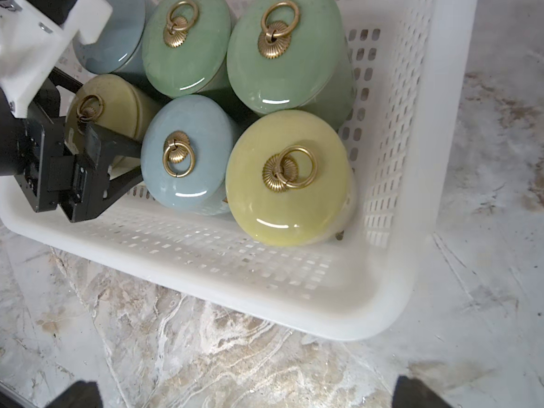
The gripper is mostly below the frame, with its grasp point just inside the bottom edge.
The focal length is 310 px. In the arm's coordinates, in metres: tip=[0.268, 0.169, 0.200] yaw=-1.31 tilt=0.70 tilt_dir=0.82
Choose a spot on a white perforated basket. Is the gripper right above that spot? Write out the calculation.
White perforated basket: pixel (334, 290)
Going straight down, the gripper lands at: (312, 335)
Gap right in the image ≈ 0.008 m
Gap up in the image ≈ 0.021 m
Image right, in the arm's axes = (cos(yaw), sin(yaw)) = (cos(-1.31), sin(-1.31)) = (0.258, -0.966)
Image up, in the arm's axes = (-sin(yaw), cos(yaw)) = (0.966, 0.258)
Move = gap right * image right + gap up * image up = 0.008 * (0.258, -0.966) + 0.021 * (0.966, 0.258) = (0.022, -0.002) m
Target = tip + move = (0.268, 0.169) + (0.022, -0.002) = (0.290, 0.167) m
Length of the move = sqrt(0.022^2 + (-0.002)^2) = 0.022 m
Lined up (within 0.02 m)? 0.022 >= 0.02, so no
